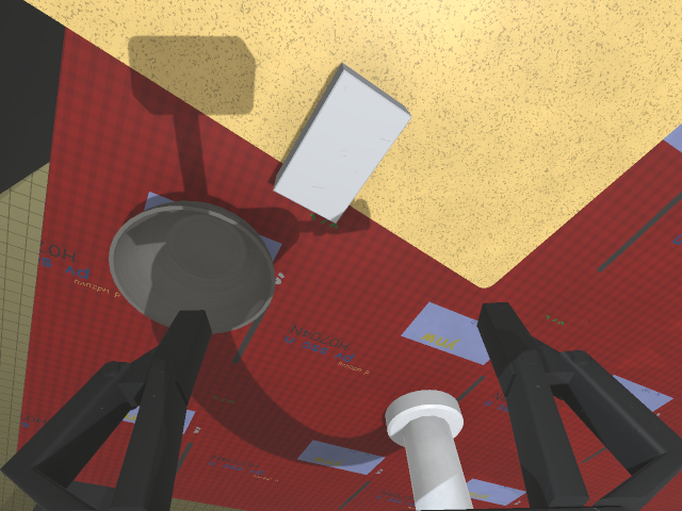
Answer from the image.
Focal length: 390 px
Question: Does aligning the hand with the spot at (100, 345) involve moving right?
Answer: No

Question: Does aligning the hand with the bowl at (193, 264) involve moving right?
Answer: No

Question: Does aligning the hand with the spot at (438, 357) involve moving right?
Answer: Yes

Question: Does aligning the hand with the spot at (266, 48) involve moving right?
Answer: No

